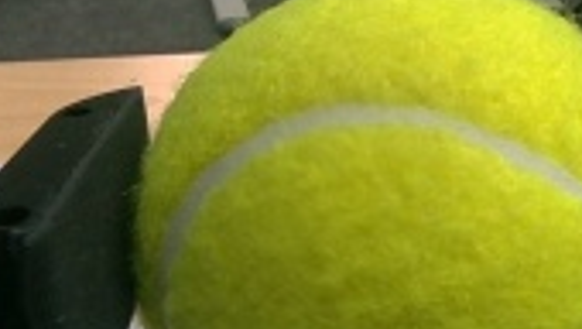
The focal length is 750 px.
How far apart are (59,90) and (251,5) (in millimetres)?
1343

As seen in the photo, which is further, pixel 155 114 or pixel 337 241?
pixel 155 114

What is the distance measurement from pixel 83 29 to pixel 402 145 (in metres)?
1.581

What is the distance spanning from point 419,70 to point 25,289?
0.048 metres

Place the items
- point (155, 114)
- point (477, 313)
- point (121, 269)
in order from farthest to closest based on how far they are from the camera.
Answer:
point (155, 114), point (121, 269), point (477, 313)

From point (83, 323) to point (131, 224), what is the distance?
0.062 feet

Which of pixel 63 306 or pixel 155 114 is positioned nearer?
pixel 63 306

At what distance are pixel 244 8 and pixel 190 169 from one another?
156.4 centimetres

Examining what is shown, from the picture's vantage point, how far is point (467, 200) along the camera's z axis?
0.079 m

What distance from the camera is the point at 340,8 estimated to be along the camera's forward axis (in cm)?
9.2

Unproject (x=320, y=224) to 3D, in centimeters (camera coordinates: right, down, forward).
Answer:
(0.3, 0.7, 8.1)

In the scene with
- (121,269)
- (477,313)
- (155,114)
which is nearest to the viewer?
(477,313)

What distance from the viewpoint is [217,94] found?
3.65 inches

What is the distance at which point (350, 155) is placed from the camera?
3.18 inches

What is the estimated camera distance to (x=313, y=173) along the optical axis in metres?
0.082

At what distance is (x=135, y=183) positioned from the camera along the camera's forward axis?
10.6cm

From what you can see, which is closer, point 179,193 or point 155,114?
point 179,193

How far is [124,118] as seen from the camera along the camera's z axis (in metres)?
0.104

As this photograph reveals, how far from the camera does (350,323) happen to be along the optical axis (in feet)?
0.264

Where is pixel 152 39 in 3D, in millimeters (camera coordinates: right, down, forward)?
(-283, -256, 1580)

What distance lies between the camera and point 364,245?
80 mm

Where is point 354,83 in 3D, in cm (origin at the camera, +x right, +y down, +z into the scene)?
(0.7, -0.9, 8.5)
